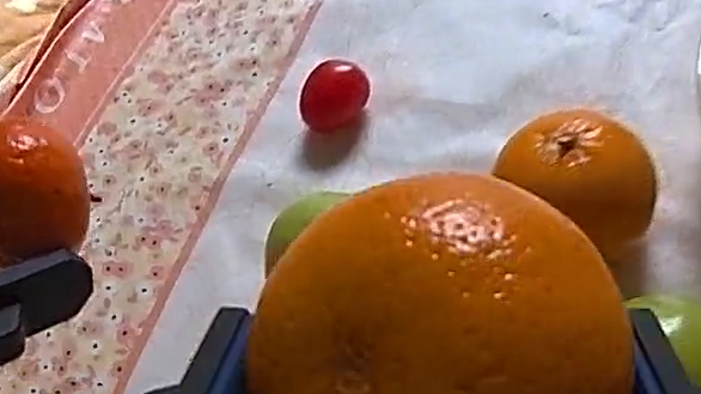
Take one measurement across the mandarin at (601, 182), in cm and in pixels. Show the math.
Actual size ≈ 5.7 cm
Opposite edges: (525, 123), (652, 221)
Size in the image = √((652 − 525)² + (221 − 123)²) = 160 px
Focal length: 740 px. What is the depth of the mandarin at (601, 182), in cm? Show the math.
Depth = focal length × actual size ÷ size in the image = 740 × 5.7 ÷ 160 = 26.4 cm
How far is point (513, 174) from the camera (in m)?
0.255
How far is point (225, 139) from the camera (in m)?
0.357
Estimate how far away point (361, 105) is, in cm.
33.8
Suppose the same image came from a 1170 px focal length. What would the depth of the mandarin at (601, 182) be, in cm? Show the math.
Depth = focal length × actual size ÷ size in the image = 1170 × 5.7 ÷ 160 = 41.7 cm
